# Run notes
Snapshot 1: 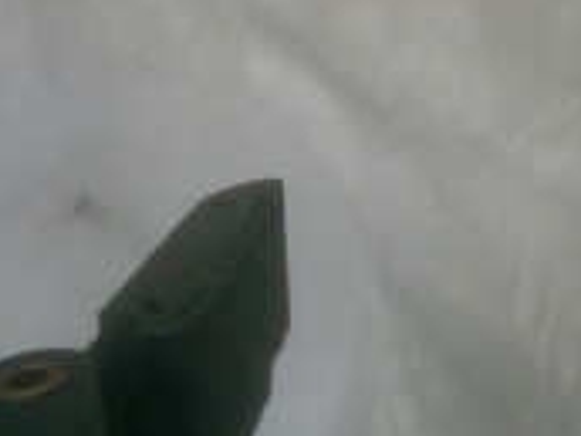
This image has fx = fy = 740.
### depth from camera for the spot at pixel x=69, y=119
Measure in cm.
21.0 cm.

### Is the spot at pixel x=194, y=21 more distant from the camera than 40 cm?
No.

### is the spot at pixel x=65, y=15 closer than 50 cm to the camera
Yes.

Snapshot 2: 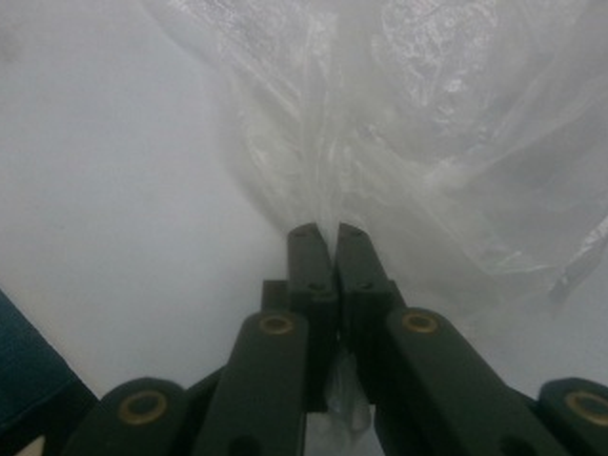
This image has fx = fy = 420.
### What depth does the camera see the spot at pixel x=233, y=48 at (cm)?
11.5 cm.

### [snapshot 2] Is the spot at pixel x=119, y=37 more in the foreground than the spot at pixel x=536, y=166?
No.

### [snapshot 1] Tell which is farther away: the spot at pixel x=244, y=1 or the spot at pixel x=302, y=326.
The spot at pixel x=244, y=1.

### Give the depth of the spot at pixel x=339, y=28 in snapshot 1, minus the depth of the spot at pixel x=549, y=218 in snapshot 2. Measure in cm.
10.6 cm.

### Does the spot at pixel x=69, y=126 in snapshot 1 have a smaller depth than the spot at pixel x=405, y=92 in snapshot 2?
No.

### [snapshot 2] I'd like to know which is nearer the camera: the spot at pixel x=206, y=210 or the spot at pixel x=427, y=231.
The spot at pixel x=427, y=231.

